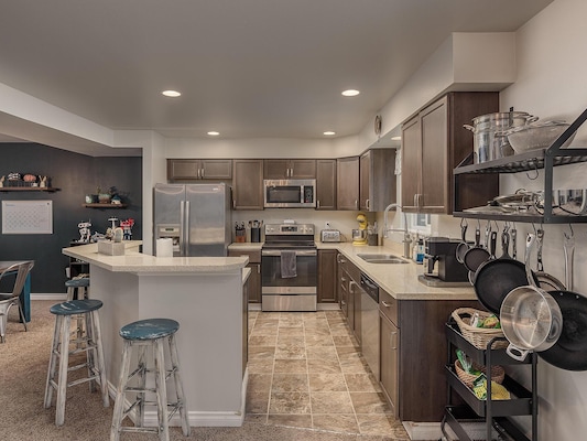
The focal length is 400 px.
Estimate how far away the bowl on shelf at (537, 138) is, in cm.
174.7
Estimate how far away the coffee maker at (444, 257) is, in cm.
262.1
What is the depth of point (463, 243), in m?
2.55
